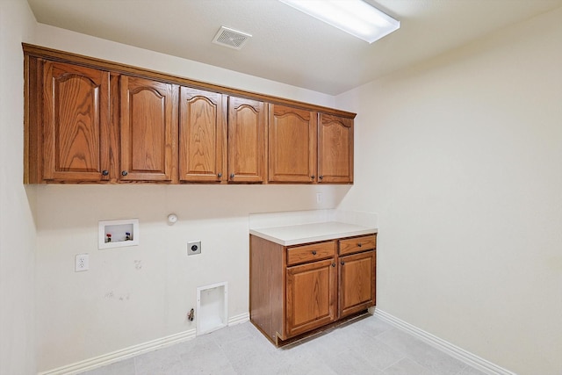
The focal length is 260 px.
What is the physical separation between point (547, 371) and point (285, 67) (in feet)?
9.74

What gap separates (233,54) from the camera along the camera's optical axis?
221 centimetres

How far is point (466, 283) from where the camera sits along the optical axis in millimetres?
2068

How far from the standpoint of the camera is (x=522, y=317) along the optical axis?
1780 millimetres

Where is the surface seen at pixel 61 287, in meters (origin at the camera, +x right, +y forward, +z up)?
(-1.57, 1.85, -0.71)

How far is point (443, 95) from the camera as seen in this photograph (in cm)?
221

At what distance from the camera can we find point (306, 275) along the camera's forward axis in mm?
2279

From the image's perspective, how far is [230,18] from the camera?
1.74 m

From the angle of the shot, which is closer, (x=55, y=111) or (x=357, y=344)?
(x=55, y=111)

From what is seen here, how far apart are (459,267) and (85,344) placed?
2.95 m

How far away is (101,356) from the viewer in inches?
77.4

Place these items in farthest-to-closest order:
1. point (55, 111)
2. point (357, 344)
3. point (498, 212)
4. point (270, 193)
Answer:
1. point (270, 193)
2. point (357, 344)
3. point (498, 212)
4. point (55, 111)

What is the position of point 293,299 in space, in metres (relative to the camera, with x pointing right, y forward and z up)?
(0.11, 2.21, -0.96)

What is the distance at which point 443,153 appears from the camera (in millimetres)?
2223

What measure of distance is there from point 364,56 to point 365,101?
699 millimetres

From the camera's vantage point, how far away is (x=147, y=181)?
187 cm

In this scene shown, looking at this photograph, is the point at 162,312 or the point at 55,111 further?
the point at 162,312

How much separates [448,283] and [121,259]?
2687 mm

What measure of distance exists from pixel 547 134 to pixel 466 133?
18.5 inches

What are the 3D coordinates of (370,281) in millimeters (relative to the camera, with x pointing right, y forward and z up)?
(937, 2727, -988)

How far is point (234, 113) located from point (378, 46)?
129cm

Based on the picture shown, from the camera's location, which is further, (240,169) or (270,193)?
(270,193)

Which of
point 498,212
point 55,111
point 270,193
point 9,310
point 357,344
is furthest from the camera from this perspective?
point 270,193
